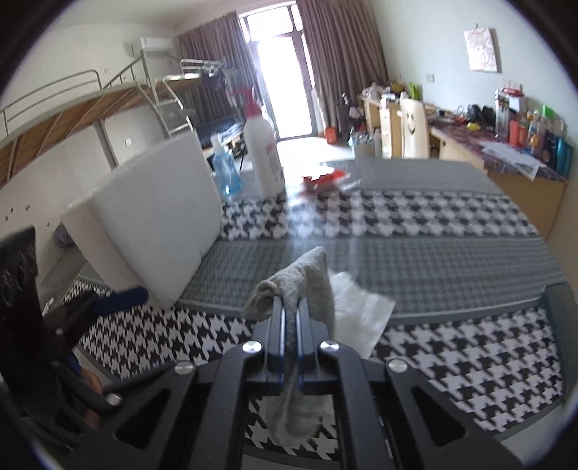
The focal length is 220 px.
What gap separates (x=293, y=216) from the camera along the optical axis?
1.077ft

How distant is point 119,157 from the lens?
196.1 centimetres

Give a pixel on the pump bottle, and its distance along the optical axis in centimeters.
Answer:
(261,159), 33.9 centimeters

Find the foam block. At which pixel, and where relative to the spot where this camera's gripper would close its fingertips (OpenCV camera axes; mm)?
[155,216], offset (-144, -68, 76)

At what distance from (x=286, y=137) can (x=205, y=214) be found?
3835mm

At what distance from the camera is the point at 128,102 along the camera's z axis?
1540mm

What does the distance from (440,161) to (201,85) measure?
4143 millimetres

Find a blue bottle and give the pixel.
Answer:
(224, 173)

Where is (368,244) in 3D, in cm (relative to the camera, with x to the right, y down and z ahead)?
(9.3, -0.2, 25.0)

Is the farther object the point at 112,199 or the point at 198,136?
the point at 198,136

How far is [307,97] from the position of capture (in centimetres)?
308.6

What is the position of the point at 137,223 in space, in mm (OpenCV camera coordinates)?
(-151, -23, 181)

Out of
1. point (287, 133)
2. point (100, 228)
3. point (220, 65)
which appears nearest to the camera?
point (100, 228)

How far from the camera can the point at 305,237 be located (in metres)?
0.286

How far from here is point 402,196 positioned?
0.316 m

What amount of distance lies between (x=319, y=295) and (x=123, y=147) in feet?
10.128

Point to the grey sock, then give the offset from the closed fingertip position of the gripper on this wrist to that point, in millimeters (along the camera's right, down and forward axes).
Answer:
[307, 278], offset (9, -18, -4)

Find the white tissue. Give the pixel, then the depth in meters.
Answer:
(357, 310), 0.181 meters

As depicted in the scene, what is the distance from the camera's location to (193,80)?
2.044 meters

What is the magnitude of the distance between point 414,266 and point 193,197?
0.905 feet

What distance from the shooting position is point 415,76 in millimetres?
1562

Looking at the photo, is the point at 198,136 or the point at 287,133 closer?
the point at 198,136
